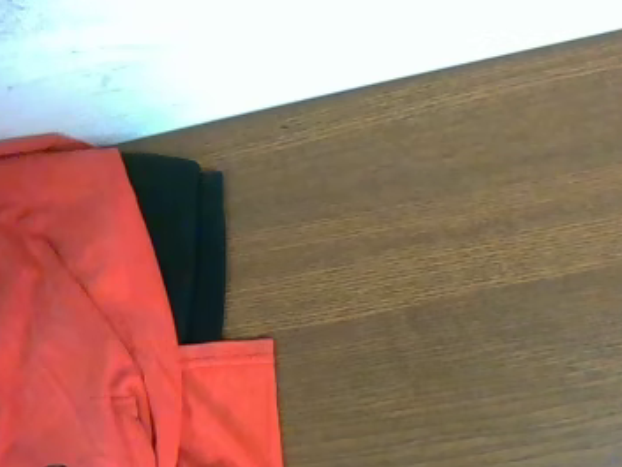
Prompt: If this photo were rotated 90 degrees clockwise, would the black shirt @ (185, 221) end up nearer the bottom or top?
Response: Top.

Prompt: If an object at the centre and the black shirt @ (185, 221) were listed from left to right, would the black shirt @ (185, 221) be listed after or before the centre object?
Response: Before.

